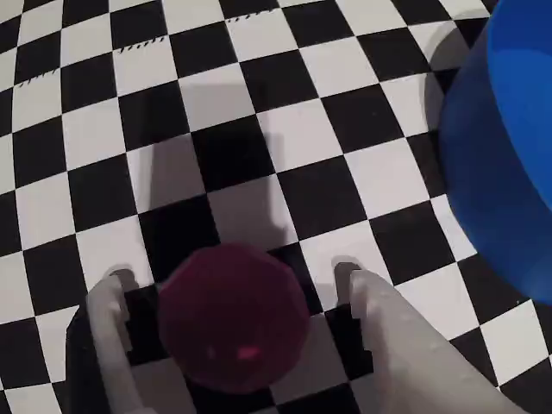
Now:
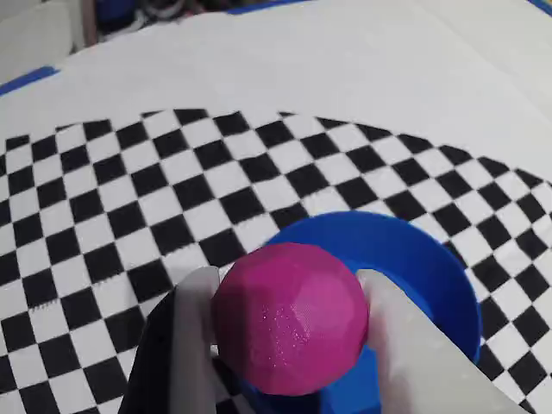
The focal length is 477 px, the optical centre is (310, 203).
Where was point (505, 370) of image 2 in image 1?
out of view
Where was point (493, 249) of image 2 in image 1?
out of view
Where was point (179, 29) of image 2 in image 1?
out of view
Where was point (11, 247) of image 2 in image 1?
out of view
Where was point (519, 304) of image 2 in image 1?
out of view
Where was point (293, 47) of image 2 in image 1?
out of view
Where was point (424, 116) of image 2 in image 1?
out of view
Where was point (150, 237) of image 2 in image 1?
out of view
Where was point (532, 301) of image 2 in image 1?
out of view
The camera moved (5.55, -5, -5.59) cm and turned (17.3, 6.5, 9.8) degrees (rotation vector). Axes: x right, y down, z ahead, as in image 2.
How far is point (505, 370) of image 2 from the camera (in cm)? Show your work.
In image 1: out of view, so can't triangulate
Depth by eye ~ 20.6 cm
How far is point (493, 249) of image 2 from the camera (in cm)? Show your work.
In image 1: out of view, so can't triangulate
Depth by eye ~ 25.0 cm
